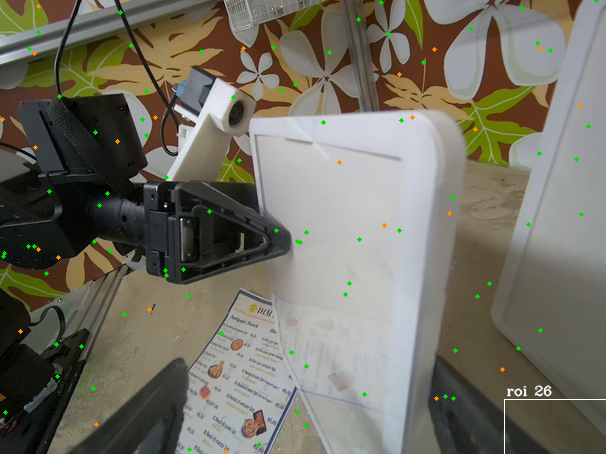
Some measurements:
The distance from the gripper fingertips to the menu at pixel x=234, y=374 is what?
The gap is 22.2 centimetres.

